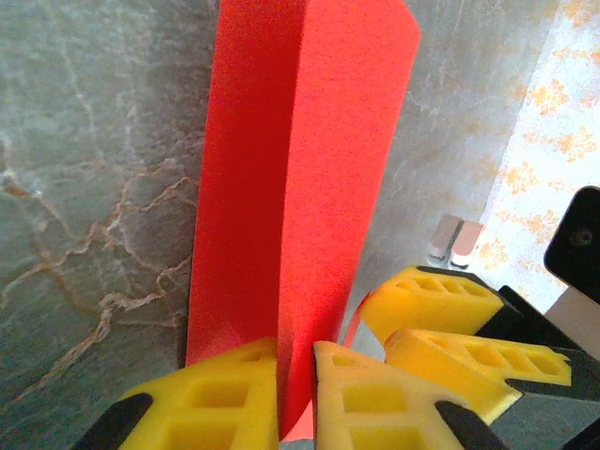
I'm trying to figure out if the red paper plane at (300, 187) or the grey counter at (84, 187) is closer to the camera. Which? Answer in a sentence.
Measured from the camera, the closer of the red paper plane at (300, 187) and the grey counter at (84, 187) is the grey counter.
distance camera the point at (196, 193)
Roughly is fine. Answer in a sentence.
The distance between the camera and the point at (196, 193) comes out to 3 inches.
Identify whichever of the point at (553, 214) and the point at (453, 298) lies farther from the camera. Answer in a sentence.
Of the point at (553, 214) and the point at (453, 298), the one sitting further away is the point at (553, 214).
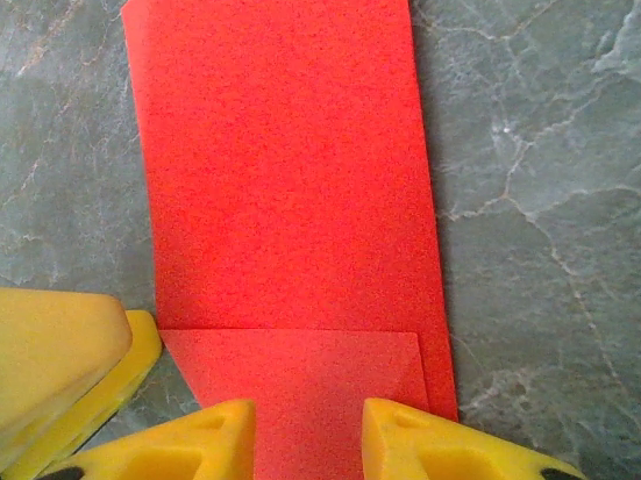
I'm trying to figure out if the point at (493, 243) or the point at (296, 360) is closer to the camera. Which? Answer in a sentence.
Measured from the camera, the closer of the point at (493, 243) and the point at (296, 360) is the point at (493, 243).
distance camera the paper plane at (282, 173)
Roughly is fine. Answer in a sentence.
The distance between the camera and the paper plane at (282, 173) comes out to 4 inches.
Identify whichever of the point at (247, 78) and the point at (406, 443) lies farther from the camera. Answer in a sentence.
Of the point at (247, 78) and the point at (406, 443), the one sitting further away is the point at (247, 78).
